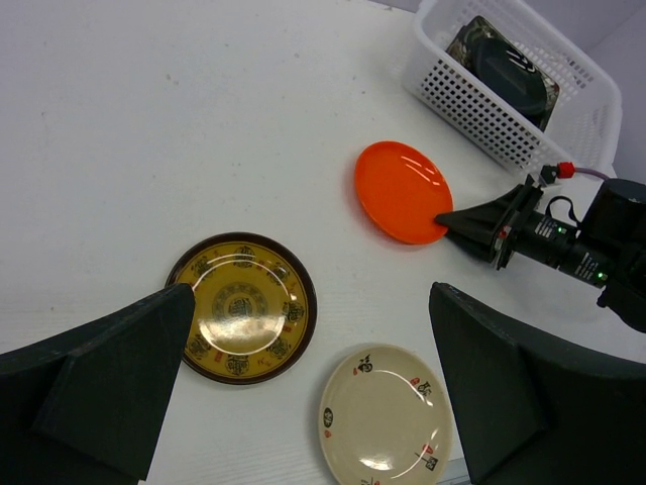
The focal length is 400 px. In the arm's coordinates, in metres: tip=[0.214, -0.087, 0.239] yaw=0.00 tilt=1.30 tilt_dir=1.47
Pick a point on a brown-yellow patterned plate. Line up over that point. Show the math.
Brown-yellow patterned plate: at (254, 318)
Where the gripper would land: (228, 363)
Gap right in the picture ≈ 0.022 m
Gap up in the picture ≈ 0.044 m
Picture right, in the arm's axes = (cos(yaw), sin(yaw)) = (cos(0.00), sin(0.00)) = (1.000, 0.000)
Picture up, in the arm's axes = (-sin(yaw), cos(yaw)) = (0.000, 1.000)
Move = gap right · picture right + gap up · picture up = 0.022 · (1.000, 0.000) + 0.044 · (0.000, 1.000) = (0.022, 0.044) m
Target = tip + move = (0.214, -0.087) + (0.022, 0.044) = (0.236, -0.043) m
Length of the move = √(0.022² + 0.044²) = 0.049 m
Lined up already (within 0.02 m)? 0.049 ≥ 0.02, so no
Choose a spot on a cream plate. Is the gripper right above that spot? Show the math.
Cream plate: at (385, 413)
Where the gripper would land: (228, 363)
Gap right in the picture ≈ 0.162 m
Gap up in the picture ≈ -0.044 m
Picture right, in the arm's axes = (cos(yaw), sin(yaw)) = (cos(0.00), sin(0.00)) = (1.000, 0.000)
Picture up, in the arm's axes = (-sin(yaw), cos(yaw)) = (0.000, 1.000)
Move = gap right · picture right + gap up · picture up = 0.162 · (1.000, 0.000) + (-0.044) · (0.000, 1.000) = (0.162, -0.044) m
Target = tip + move = (0.214, -0.087) + (0.162, -0.044) = (0.376, -0.131) m
Length of the move = √(0.162² + (-0.044)²) = 0.168 m
Lined up (within 0.02 m)? 0.168 ≥ 0.02, so no
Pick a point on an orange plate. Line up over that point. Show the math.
Orange plate: at (402, 189)
Where the gripper would land: (228, 363)
Gap right in the picture ≈ 0.205 m
Gap up in the picture ≈ 0.228 m
Picture right, in the arm's axes = (cos(yaw), sin(yaw)) = (cos(0.00), sin(0.00)) = (1.000, 0.000)
Picture up, in the arm's axes = (-sin(yaw), cos(yaw)) = (0.000, 1.000)
Move = gap right · picture right + gap up · picture up = 0.205 · (1.000, 0.000) + 0.228 · (0.000, 1.000) = (0.205, 0.228) m
Target = tip + move = (0.214, -0.087) + (0.205, 0.228) = (0.419, 0.141) m
Length of the move = √(0.205² + 0.228²) = 0.307 m
Lined up already (within 0.02 m)? 0.307 ≥ 0.02, so no
